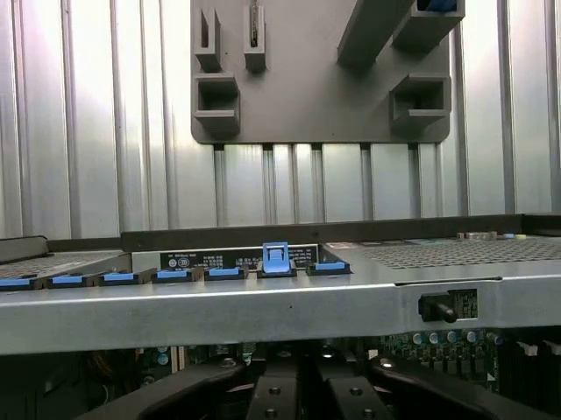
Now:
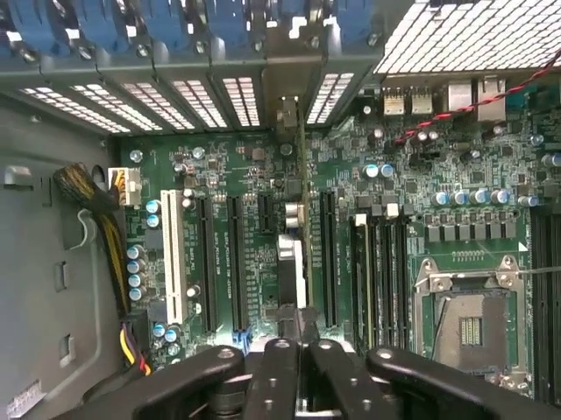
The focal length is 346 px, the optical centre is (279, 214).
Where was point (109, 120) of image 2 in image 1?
hidden
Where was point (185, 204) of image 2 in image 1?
hidden
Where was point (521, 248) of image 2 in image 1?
[489, 378]
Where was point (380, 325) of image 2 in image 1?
out of view
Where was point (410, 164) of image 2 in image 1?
hidden
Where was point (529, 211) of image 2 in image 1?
[496, 346]
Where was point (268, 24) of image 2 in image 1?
hidden
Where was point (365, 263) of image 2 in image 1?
hidden
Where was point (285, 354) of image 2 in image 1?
on the gripper
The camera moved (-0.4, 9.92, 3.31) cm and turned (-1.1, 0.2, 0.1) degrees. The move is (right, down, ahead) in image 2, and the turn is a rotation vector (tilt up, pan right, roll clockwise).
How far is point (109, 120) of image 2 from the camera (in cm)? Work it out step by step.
Match in image 1: hidden, so can't triangulate
Depth ≈ 18.6 cm
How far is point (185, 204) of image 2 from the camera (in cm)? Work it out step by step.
Match in image 1: hidden, so can't triangulate
Depth ≈ 22.6 cm
